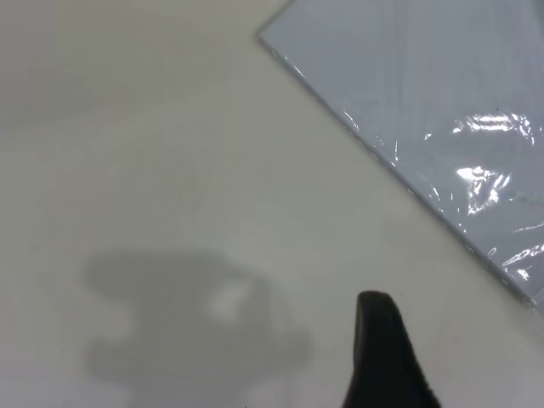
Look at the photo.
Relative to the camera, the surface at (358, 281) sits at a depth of 41.3 cm.
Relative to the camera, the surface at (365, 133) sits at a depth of 42.8 cm.
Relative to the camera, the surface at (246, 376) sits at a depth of 39.0 cm.
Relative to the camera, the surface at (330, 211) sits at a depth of 41.6 cm.
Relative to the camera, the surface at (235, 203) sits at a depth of 40.5 cm.
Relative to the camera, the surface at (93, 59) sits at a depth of 40.0 cm.
